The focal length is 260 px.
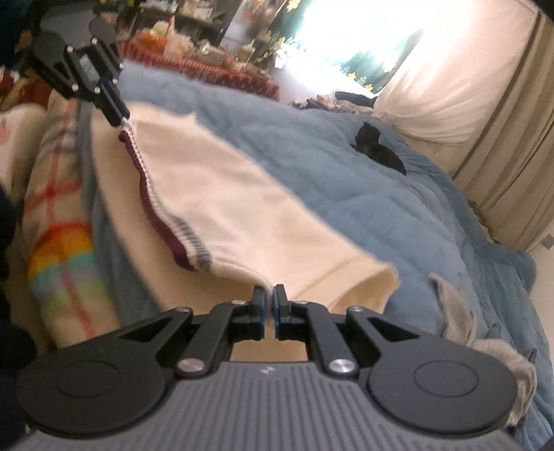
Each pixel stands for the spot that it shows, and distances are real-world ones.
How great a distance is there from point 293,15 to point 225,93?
7.894 feet

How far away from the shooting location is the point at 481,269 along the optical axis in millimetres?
937

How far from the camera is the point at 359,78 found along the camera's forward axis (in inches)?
72.42

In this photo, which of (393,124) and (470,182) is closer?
(470,182)

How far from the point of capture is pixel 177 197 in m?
0.217

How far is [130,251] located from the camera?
19.6 centimetres

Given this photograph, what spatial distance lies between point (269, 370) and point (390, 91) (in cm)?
215.6

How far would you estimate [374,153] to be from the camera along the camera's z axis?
117.9 centimetres

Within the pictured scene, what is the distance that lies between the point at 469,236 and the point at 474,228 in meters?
0.081

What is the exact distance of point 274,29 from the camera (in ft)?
7.411

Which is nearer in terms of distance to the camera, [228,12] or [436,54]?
[436,54]

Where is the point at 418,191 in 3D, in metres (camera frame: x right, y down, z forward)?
(0.596, -0.148, 0.897)

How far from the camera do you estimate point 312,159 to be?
22.66 inches

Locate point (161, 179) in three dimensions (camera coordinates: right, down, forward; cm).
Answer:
(-10.1, -4.6, 22.6)

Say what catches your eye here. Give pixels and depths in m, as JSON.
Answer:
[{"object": "striped rainbow blanket", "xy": [59, 250], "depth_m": 0.183}, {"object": "grey cloth", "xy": [461, 312], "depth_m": 0.293}]

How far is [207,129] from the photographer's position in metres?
0.464

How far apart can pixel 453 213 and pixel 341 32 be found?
1896 mm

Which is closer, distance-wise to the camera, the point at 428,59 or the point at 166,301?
the point at 166,301
